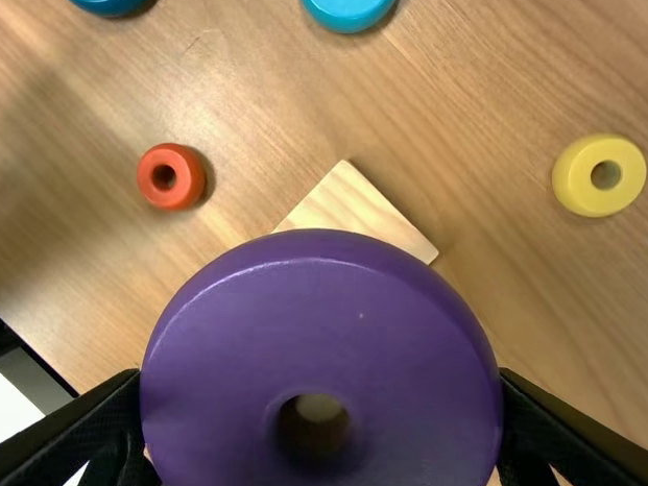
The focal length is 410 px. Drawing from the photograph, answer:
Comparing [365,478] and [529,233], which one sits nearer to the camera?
[365,478]

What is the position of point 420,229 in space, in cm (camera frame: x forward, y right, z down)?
(26.8, 6.3, -0.9)

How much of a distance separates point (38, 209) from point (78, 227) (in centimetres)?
3.3

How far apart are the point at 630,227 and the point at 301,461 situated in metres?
0.270

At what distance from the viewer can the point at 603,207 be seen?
238 mm

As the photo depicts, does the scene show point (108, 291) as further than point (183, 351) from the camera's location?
Yes

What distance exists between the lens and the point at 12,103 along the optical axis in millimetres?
273

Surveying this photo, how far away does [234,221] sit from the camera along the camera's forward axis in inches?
10.88

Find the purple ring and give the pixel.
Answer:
(320,306)

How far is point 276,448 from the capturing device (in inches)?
3.17

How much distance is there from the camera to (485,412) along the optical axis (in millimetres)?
76

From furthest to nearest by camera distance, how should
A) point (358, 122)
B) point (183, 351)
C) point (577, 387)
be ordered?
point (577, 387) > point (358, 122) > point (183, 351)

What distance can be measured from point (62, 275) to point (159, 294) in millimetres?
76

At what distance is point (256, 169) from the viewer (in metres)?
0.269

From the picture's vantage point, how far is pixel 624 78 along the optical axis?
0.794 ft

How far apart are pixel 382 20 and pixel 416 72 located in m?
0.038

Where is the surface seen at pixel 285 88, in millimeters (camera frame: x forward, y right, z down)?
(258, -25, -99)

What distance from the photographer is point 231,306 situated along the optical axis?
0.073 m

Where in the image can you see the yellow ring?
(577, 191)
